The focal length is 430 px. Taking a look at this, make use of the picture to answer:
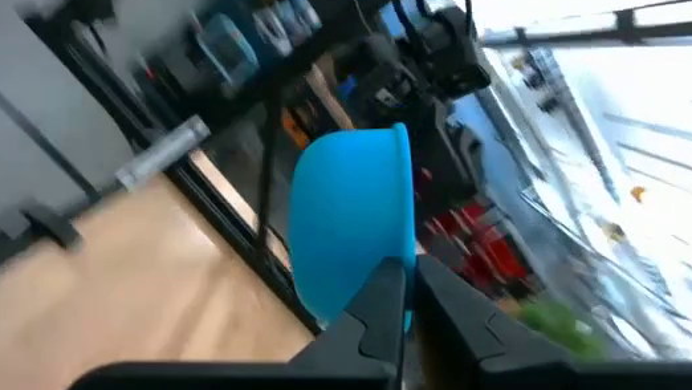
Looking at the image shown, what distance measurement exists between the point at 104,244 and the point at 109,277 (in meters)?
0.045

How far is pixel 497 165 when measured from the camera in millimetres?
5179

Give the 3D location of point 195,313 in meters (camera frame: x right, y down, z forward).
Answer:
(-0.191, 0.151, 0.550)

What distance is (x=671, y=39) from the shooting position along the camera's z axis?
171.9cm

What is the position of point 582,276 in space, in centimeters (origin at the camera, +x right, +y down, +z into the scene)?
(290.7, 100.0, 515.7)

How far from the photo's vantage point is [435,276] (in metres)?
0.089

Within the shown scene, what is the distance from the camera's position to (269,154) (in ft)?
2.267

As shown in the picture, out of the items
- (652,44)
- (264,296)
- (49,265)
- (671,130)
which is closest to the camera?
(49,265)

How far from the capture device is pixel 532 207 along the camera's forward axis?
5.170 m

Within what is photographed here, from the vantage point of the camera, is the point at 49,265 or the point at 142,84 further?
the point at 142,84

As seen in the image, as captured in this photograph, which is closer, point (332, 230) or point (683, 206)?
point (332, 230)

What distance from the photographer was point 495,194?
521.4 cm

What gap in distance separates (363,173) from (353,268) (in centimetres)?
2.5

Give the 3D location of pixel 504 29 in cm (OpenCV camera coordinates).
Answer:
(121.5, -126.6, 326.5)

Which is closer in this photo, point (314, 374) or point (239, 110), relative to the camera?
point (314, 374)

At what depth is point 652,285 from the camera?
15.192 ft

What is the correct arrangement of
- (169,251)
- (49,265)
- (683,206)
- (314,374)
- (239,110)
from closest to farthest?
(314,374), (49,265), (169,251), (239,110), (683,206)

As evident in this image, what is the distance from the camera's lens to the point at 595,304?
516.7 centimetres

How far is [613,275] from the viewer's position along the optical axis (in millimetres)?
4952

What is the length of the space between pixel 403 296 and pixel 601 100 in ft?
16.076

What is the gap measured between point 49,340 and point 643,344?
19.927 feet

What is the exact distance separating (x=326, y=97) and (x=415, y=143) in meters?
2.462

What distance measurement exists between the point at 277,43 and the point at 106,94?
205.6cm
